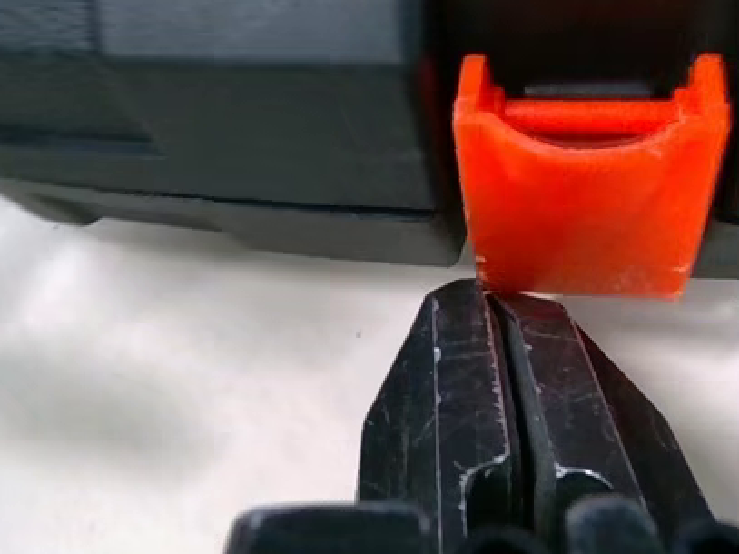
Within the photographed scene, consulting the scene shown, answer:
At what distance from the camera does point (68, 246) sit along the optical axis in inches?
6.02

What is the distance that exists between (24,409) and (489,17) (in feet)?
0.372

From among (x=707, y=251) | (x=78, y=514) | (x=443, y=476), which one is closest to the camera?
(x=443, y=476)

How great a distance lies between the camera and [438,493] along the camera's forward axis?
0.061 meters

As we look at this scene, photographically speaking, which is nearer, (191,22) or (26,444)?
(191,22)

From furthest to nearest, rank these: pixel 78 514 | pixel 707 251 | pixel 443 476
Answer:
pixel 78 514, pixel 707 251, pixel 443 476

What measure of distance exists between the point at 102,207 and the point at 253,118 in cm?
5.7

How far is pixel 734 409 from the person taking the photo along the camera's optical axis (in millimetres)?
103

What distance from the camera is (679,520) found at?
2.34 inches

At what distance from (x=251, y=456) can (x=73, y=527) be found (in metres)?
0.033

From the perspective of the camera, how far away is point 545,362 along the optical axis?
8.2 centimetres

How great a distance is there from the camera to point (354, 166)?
8.3 cm

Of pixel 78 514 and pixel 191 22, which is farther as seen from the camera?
pixel 78 514

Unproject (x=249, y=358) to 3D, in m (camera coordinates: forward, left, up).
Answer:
(0.132, 0.022, -0.015)

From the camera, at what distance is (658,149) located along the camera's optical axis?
2.61 inches

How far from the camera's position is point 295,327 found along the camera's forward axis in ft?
0.433

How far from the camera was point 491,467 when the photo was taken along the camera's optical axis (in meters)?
0.063

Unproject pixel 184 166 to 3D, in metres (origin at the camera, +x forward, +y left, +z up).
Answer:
(0.095, 0.024, 0.014)

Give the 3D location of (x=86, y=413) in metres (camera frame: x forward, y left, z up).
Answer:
(0.135, 0.051, -0.025)

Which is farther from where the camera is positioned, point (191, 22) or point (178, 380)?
point (178, 380)

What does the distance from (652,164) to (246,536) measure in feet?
0.164

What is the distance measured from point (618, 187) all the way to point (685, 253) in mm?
17

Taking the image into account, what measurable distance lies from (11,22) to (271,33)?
0.109ft
